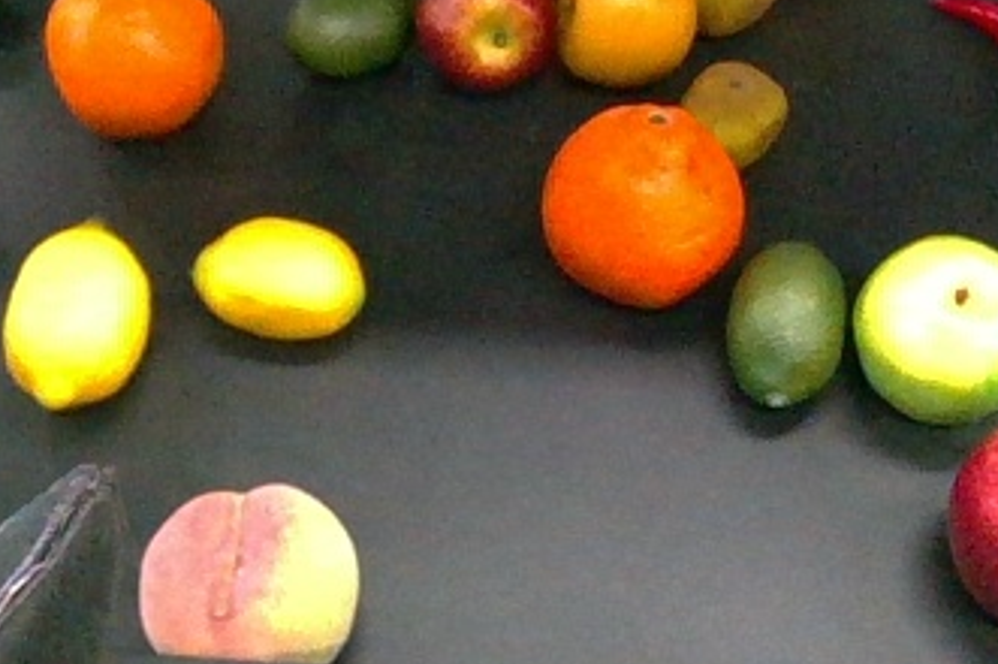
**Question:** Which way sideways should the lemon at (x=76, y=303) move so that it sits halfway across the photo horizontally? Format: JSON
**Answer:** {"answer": "right"}

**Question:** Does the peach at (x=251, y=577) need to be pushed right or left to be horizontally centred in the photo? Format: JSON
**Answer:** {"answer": "right"}

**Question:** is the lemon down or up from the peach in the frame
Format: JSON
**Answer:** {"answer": "up"}

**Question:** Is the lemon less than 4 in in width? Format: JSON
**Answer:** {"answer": true}

